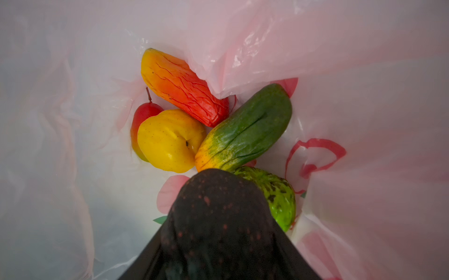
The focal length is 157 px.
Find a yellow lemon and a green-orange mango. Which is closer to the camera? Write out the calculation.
Yellow lemon: pixel (167, 141), depth ≈ 16.3 cm
Green-orange mango: pixel (245, 130), depth ≈ 13.4 cm
Comparison: 13.4 < 16.3
Answer: green-orange mango
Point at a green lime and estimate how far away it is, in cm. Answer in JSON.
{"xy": [276, 199], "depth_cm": 14.1}
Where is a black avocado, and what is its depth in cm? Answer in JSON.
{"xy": [218, 218], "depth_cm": 6.6}
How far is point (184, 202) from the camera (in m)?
0.071
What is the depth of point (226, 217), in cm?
6.6
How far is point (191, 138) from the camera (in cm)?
17.2
